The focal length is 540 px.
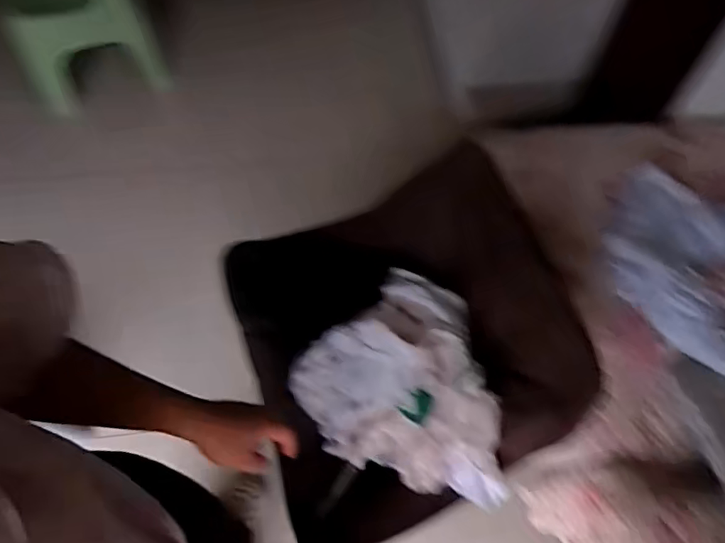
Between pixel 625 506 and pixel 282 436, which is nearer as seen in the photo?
pixel 282 436

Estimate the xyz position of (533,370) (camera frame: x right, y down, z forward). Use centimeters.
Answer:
(25.6, 14.8, 81.0)

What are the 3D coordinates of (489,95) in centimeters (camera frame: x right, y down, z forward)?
(37.1, -51.3, 157.7)

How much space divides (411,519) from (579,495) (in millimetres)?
287

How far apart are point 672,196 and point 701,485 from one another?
522mm

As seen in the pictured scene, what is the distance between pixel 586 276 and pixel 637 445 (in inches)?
11.34

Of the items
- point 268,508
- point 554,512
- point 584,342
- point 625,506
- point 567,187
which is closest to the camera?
point 584,342

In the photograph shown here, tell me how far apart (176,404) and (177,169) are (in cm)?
124.1

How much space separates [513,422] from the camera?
81.2cm

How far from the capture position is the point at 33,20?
4.792 feet

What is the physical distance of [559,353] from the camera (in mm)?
783

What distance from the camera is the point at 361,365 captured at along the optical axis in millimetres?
920

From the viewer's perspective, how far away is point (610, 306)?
0.93 m

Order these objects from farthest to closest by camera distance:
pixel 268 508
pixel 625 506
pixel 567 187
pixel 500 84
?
pixel 500 84, pixel 268 508, pixel 567 187, pixel 625 506

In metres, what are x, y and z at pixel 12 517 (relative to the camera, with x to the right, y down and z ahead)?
(-0.141, 0.099, 0.221)

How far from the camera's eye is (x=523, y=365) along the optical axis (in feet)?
2.70

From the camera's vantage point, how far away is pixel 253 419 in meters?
0.56

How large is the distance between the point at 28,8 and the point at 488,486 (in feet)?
5.24

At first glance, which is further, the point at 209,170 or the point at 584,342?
the point at 209,170

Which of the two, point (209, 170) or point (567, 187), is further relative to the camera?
point (209, 170)

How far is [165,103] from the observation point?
6.950ft

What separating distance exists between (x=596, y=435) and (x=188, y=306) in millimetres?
761

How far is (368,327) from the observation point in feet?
2.84
